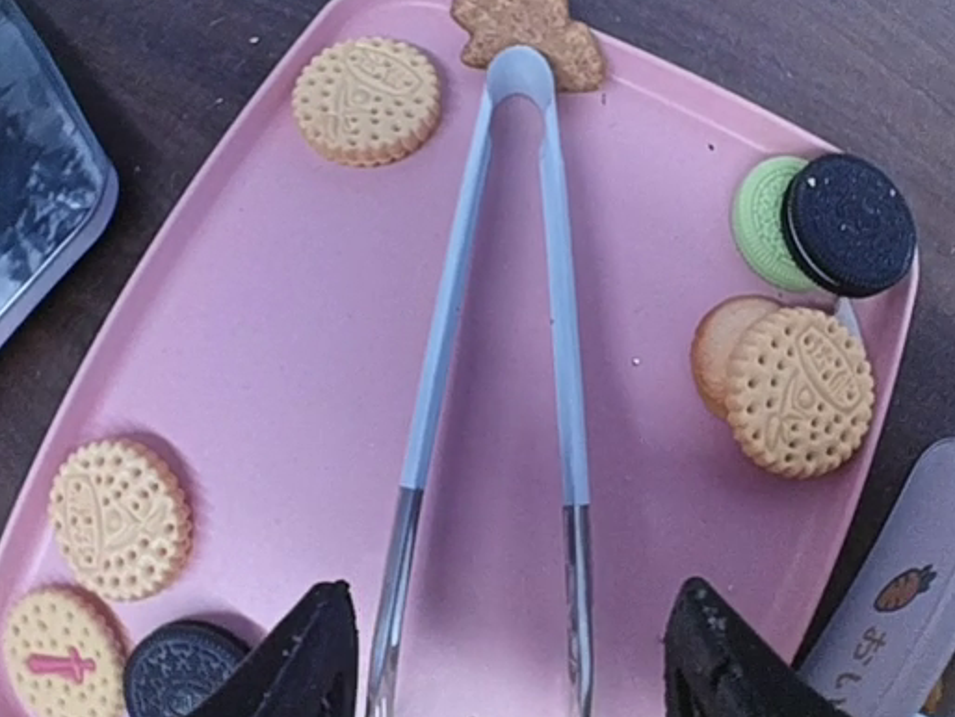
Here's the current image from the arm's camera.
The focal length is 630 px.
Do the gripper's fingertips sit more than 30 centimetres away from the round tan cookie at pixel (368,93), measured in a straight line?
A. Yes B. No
B. No
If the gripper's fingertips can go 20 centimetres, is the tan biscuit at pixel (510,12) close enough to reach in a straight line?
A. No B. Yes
B. Yes
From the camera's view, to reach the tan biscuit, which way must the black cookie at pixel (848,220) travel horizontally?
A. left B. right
A. left
